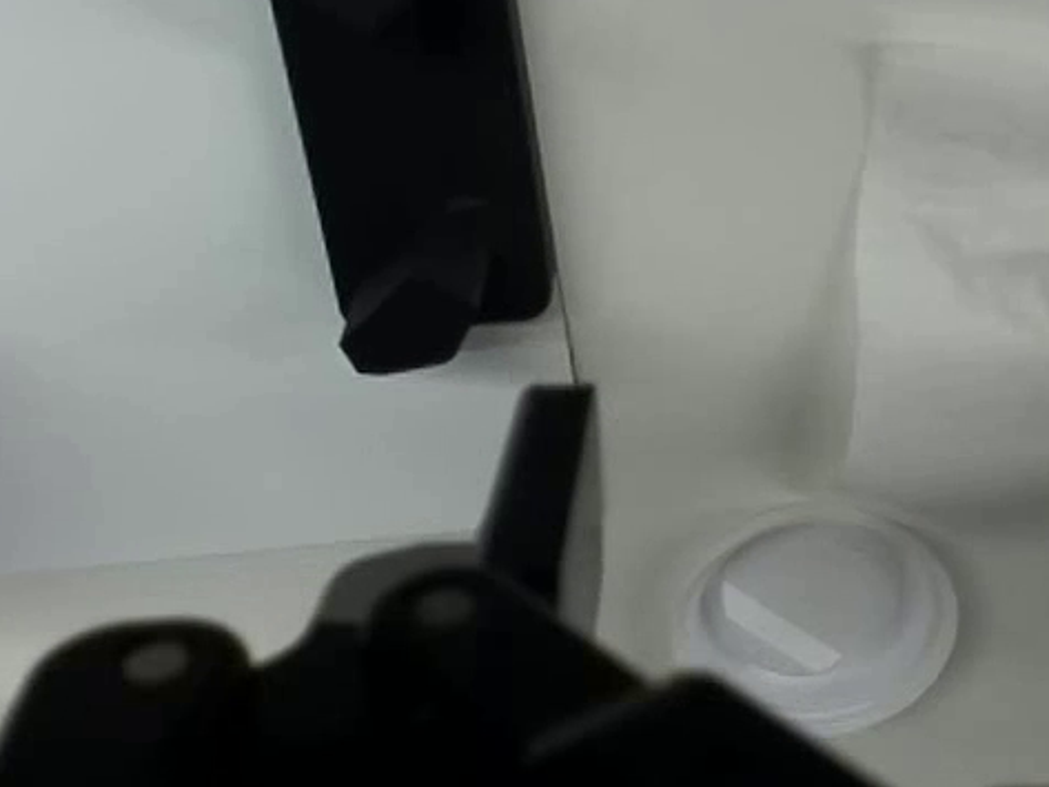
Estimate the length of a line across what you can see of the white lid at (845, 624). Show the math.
True size ≈ 8.8 cm
Edge pixels: (717, 557), (938, 674)
Size in pixels = sqrt((938 - 717)^2 + (674 - 557)^2) = 250 px
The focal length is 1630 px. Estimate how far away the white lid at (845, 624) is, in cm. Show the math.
Distance = focal length * true size / size in pixels = 1630 * 8.8 / 250 = 57.4 cm
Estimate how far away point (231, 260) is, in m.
0.477
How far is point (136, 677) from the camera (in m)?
0.105
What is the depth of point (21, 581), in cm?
53.2
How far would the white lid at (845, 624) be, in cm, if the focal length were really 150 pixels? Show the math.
Distance = focal length * true size / size in pixels = 150 * 8.8 / 250 = 5.3 cm
